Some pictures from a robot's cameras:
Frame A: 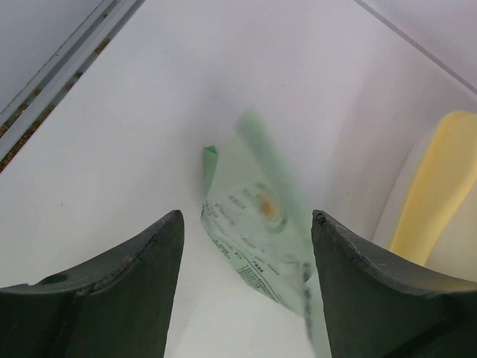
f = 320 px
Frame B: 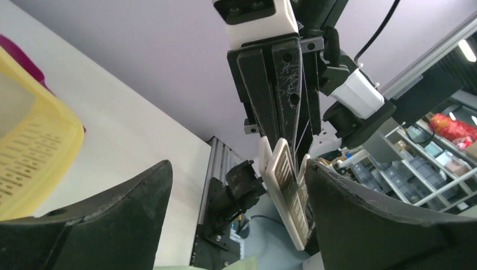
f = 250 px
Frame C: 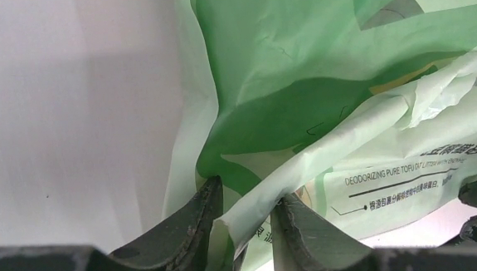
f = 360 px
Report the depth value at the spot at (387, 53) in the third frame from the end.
594 millimetres
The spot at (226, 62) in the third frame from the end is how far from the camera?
491 millimetres
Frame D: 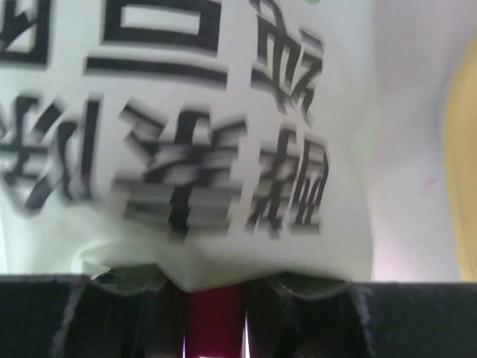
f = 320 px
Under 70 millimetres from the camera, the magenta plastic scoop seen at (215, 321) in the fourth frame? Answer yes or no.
no
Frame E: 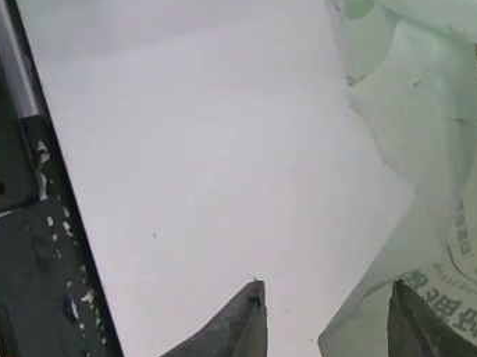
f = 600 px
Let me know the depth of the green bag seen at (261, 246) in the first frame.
379 millimetres
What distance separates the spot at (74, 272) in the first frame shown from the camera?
81 millimetres
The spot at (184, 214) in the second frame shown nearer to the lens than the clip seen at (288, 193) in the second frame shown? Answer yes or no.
no
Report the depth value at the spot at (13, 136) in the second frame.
301 millimetres
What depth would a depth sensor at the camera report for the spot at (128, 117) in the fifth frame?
321 millimetres
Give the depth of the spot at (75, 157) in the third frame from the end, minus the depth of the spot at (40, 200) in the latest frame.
-176 millimetres
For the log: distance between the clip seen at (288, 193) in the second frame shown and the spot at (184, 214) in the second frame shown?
440 millimetres
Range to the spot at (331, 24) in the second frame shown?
271 millimetres
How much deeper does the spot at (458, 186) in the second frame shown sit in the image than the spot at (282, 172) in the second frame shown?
3161 millimetres
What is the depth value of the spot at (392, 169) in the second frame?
3815 millimetres
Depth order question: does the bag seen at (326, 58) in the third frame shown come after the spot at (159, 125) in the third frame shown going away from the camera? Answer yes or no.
no
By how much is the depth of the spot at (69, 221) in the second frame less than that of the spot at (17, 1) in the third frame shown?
60 millimetres
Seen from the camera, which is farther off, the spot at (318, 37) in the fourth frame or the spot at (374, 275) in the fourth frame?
the spot at (374, 275) in the fourth frame
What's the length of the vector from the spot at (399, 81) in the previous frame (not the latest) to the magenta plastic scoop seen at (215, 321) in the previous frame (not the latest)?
162 millimetres
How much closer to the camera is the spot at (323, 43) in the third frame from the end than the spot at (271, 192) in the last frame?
190 millimetres
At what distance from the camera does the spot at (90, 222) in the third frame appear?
141 millimetres
